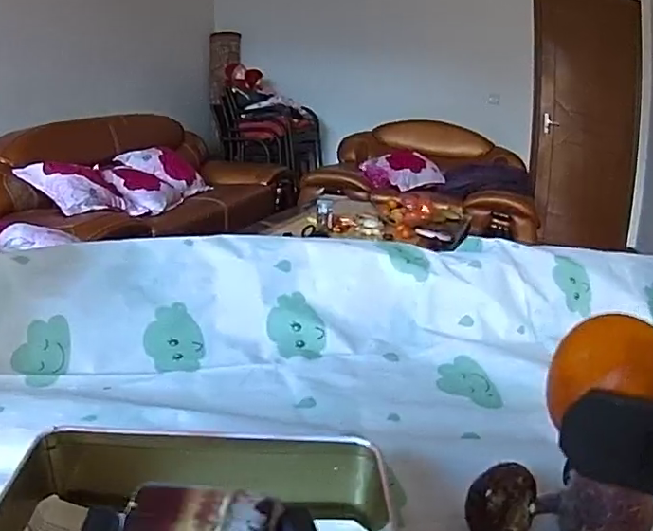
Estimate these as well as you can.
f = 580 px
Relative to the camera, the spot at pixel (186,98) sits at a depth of 432.4 cm.
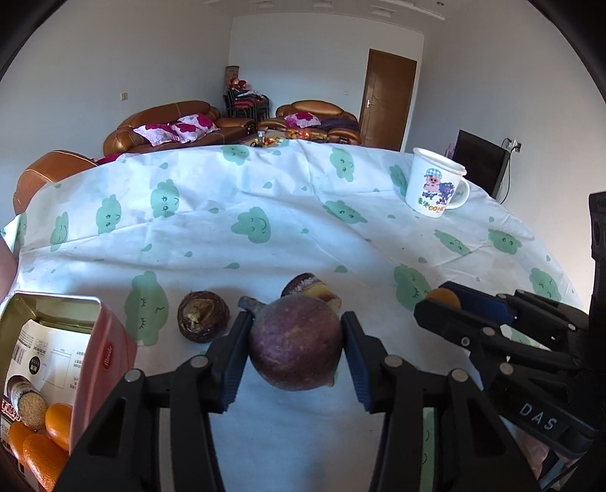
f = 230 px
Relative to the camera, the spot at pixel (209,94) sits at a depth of 302.3 cm.
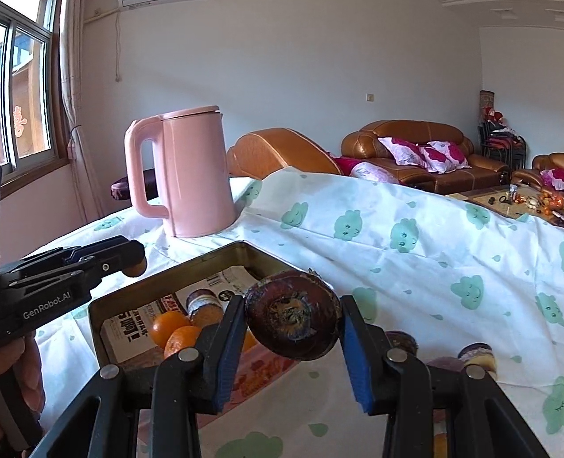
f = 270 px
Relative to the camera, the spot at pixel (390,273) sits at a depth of 31.4 cm.
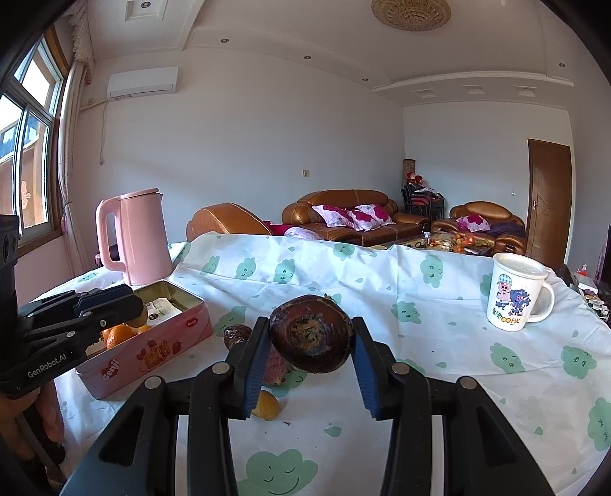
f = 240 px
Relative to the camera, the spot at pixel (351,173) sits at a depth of 346.7 cm.
